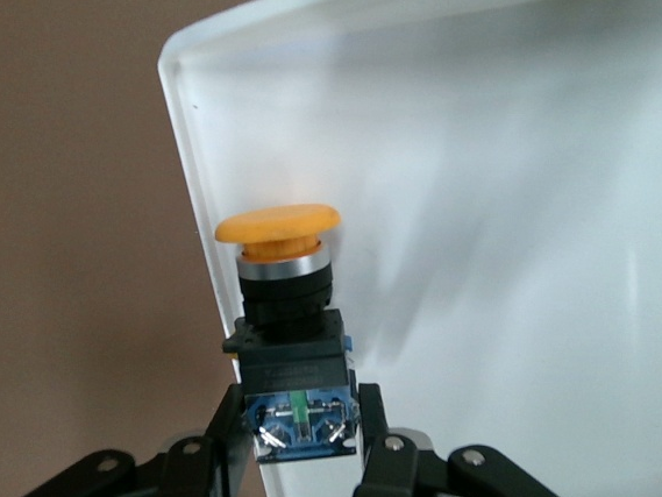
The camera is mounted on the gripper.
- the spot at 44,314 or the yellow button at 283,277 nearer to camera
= yellow button at 283,277
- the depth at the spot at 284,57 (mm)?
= 192
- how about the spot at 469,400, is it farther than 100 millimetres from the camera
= yes
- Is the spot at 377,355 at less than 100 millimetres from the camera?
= no
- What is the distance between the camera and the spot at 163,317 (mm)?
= 293
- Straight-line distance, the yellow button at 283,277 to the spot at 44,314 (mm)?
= 244
